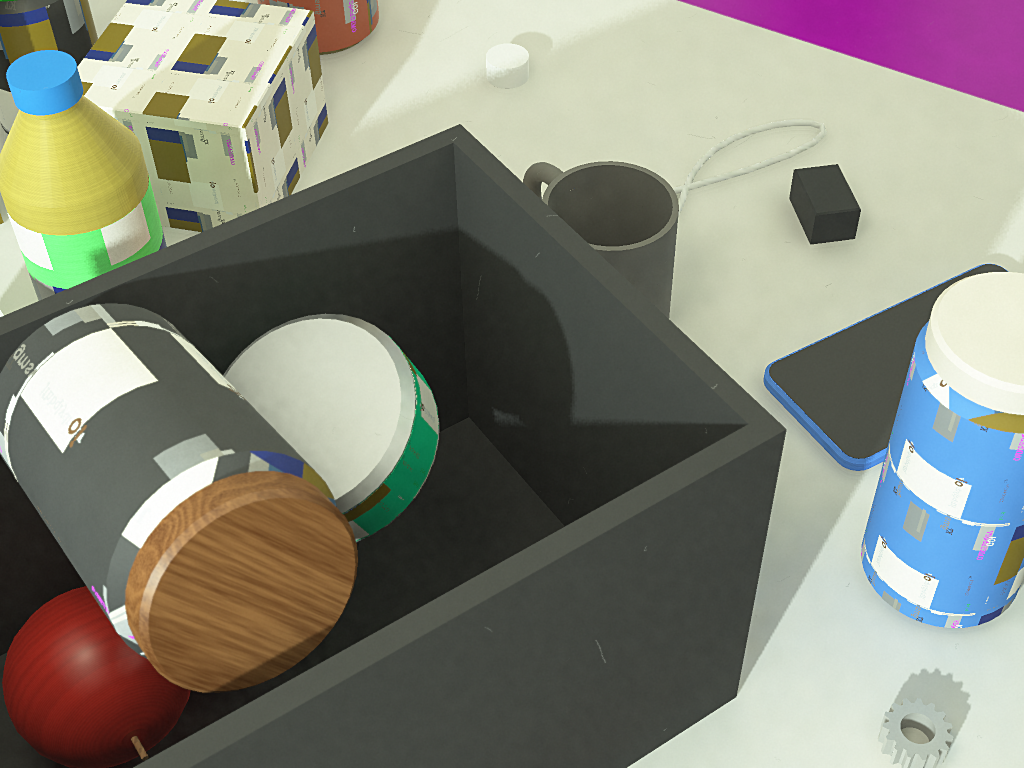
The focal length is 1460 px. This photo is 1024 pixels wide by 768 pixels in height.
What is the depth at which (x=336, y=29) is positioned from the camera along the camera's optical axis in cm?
90.5

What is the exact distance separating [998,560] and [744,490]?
0.15 meters

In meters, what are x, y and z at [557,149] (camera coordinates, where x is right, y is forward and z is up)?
(0.027, 0.855, 0.137)

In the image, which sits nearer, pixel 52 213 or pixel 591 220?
pixel 52 213

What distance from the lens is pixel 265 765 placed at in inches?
16.75

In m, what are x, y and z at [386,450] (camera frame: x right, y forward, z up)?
(-0.045, 0.523, -0.024)

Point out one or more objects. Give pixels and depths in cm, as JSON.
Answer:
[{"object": "bottle", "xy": [72, 179], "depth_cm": 64.8}, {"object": "can", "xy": [345, 411], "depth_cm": 53.4}]

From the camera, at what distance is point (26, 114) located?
64.2 cm

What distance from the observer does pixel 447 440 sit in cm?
70.1

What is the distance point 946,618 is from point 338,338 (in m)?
0.28

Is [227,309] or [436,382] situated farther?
[436,382]

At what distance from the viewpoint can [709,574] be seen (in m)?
0.52

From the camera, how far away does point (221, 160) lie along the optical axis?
2.513 feet

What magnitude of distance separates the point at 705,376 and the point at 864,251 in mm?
325

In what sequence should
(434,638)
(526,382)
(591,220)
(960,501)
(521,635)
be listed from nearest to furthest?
1. (434,638)
2. (521,635)
3. (960,501)
4. (526,382)
5. (591,220)

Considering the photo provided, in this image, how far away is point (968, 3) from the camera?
8.344 ft

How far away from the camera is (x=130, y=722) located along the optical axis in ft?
1.80

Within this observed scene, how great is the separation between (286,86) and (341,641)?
32.3cm
